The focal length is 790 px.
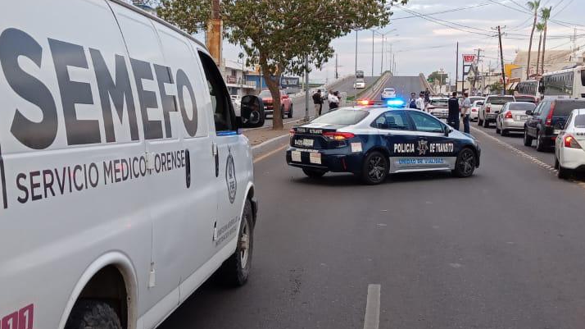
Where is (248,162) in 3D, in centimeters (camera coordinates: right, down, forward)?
(-39, -2, 706)

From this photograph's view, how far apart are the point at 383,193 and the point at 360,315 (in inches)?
322

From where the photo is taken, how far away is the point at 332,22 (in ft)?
120

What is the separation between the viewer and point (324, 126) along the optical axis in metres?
15.5

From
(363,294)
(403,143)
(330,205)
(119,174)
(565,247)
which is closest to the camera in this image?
(119,174)

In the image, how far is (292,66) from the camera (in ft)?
124

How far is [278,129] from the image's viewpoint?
38110 millimetres

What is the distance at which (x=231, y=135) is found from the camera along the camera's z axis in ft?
20.8

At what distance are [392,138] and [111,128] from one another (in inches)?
500

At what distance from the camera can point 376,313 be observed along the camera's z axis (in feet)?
20.4

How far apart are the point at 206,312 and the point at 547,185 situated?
1102 cm

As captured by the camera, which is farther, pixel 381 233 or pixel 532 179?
pixel 532 179

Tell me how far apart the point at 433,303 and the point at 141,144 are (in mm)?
3456

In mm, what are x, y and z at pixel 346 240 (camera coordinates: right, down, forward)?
(652, 913, 9391)

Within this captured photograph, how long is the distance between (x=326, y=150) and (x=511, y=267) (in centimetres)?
772

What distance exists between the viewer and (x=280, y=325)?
232 inches

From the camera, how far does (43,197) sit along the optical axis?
287 centimetres

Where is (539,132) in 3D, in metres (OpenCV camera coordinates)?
(7.75, -1.00, 24.73)

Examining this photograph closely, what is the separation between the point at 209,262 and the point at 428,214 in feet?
21.8

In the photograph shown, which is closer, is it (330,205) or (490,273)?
(490,273)

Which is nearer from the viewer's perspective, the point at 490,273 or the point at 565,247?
the point at 490,273

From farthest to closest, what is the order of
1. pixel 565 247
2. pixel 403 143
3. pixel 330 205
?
pixel 403 143 → pixel 330 205 → pixel 565 247

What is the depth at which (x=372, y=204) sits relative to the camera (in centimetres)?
1265
